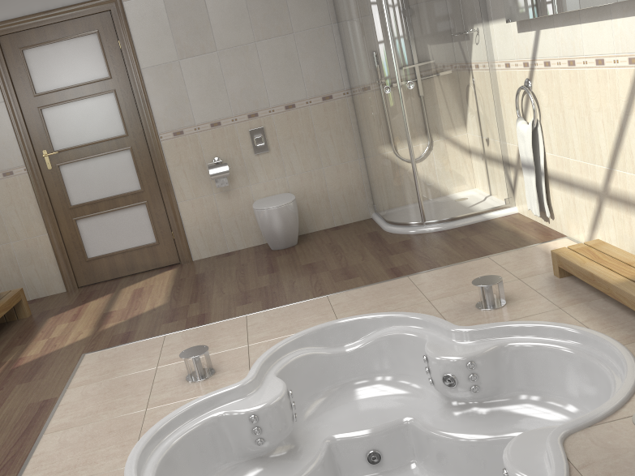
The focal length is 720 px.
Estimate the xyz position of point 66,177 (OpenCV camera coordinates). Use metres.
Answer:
(-2.00, -0.48, 5.68)

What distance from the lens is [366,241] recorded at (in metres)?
5.34

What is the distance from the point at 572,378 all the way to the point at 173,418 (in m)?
1.75

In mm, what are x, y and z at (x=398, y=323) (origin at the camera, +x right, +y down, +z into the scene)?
(420, 443, 3738)

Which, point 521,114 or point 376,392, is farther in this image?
point 521,114

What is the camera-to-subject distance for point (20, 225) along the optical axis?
5.69 meters

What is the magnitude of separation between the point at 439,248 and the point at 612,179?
1.30 meters

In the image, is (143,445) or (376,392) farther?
(376,392)

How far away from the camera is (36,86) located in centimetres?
551

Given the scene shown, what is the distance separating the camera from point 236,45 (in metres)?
5.58

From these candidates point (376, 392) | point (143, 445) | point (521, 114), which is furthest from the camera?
point (521, 114)

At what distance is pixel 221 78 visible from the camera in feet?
18.5

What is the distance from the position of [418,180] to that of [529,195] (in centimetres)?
79

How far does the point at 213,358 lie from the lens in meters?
3.74

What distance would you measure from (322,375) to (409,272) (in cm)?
99

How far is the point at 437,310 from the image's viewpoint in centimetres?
373

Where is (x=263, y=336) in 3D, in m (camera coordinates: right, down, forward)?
(-0.30, 0.54, 3.90)

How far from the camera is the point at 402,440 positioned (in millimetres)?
3512

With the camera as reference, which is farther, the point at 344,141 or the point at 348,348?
the point at 344,141

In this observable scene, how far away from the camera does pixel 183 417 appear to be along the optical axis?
3.16 metres

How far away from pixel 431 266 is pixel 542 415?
138cm

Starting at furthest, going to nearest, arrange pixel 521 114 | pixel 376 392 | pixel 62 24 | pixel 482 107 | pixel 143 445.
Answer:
pixel 62 24 → pixel 482 107 → pixel 521 114 → pixel 376 392 → pixel 143 445

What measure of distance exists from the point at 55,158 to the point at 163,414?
3124mm
